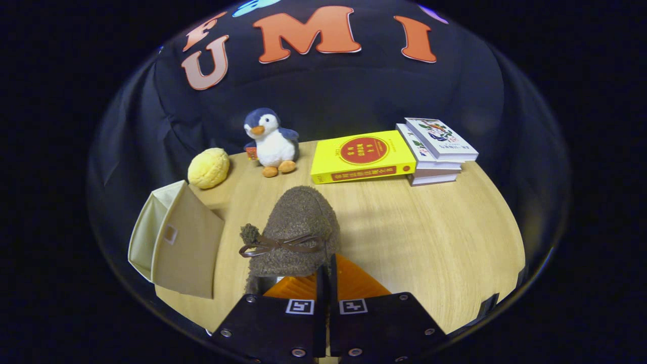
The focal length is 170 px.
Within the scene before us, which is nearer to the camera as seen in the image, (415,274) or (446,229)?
(415,274)

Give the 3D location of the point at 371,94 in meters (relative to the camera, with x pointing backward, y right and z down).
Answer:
(-0.492, 0.155, -0.390)

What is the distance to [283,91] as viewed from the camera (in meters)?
0.505

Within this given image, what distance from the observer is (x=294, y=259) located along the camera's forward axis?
10.9cm

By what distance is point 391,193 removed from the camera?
38.9cm

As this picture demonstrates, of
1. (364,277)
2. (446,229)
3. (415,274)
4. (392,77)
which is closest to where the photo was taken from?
(364,277)

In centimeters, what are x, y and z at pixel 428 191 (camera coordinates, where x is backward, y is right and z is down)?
(-37.6, 26.0, 0.8)

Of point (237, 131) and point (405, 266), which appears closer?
point (405, 266)

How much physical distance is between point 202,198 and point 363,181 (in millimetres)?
544

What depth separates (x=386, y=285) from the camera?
9.47 inches

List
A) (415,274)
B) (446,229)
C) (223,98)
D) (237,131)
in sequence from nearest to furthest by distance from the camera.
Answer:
(415,274) < (446,229) < (223,98) < (237,131)

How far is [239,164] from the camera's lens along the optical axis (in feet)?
1.882

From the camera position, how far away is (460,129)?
52.2 centimetres

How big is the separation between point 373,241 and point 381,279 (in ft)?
0.303

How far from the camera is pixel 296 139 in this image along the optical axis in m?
0.443

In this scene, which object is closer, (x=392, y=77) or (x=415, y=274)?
(x=415, y=274)

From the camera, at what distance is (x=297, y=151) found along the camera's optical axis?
52.1 cm

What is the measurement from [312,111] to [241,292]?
27.12 inches

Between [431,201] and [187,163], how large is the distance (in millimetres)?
1173

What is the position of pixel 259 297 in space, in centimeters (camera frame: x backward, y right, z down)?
(-6.4, -3.7, 6.6)

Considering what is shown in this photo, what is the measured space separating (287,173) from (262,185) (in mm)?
83

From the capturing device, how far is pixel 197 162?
1.377 feet

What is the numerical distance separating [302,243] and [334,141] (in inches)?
17.45
